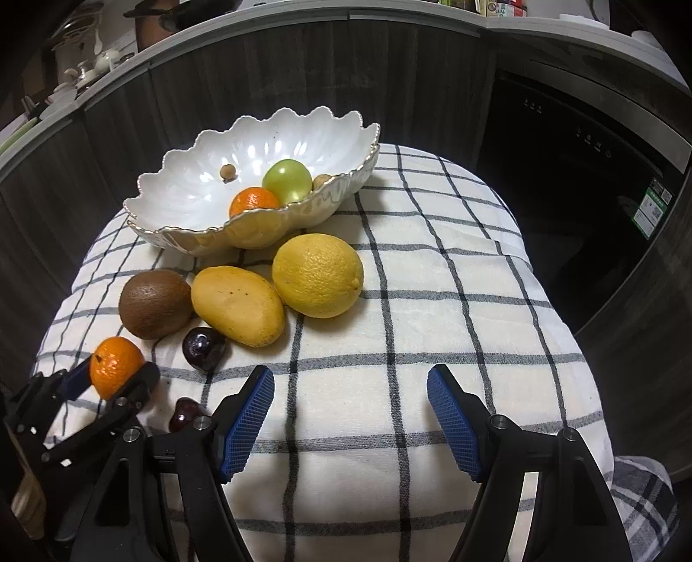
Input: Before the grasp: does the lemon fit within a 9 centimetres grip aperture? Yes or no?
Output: Yes.
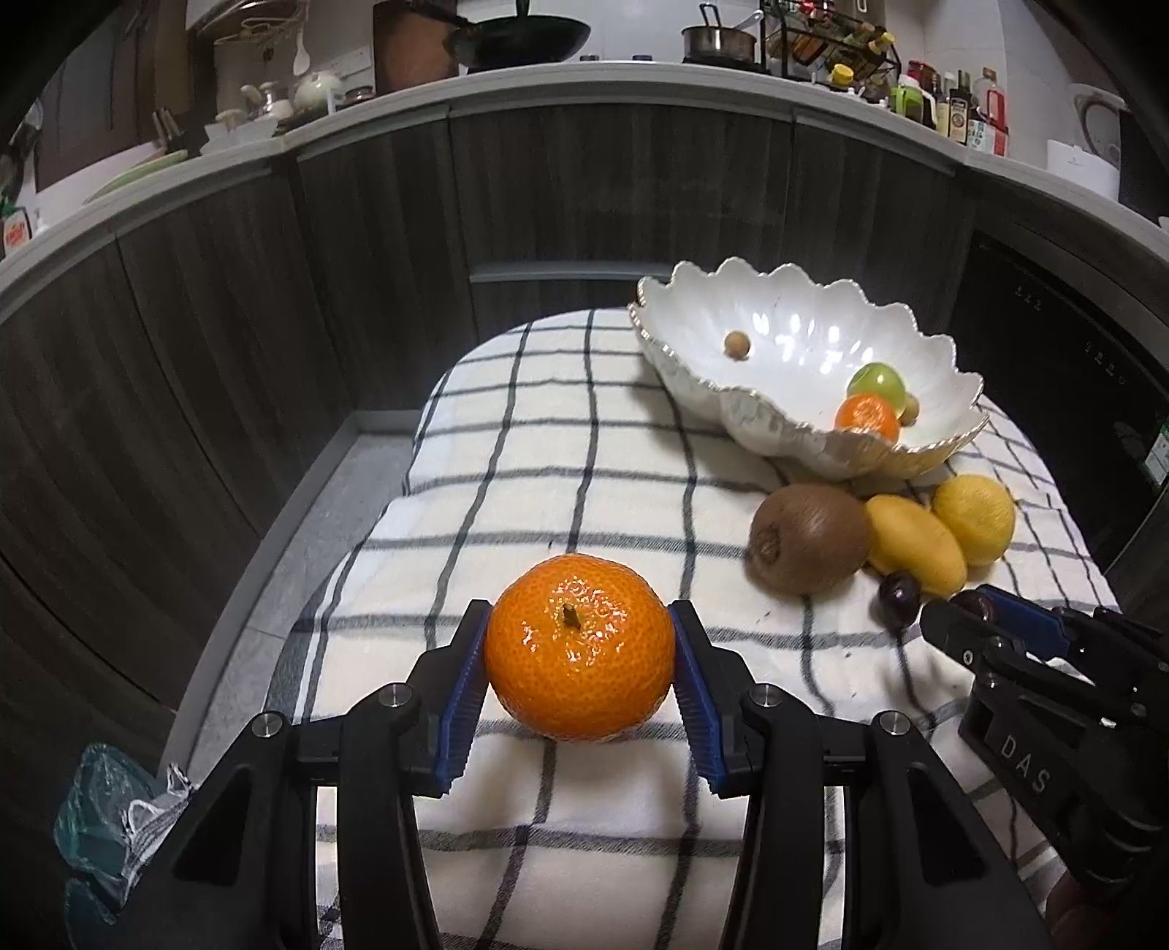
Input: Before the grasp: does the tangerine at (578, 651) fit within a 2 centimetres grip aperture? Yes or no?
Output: No.
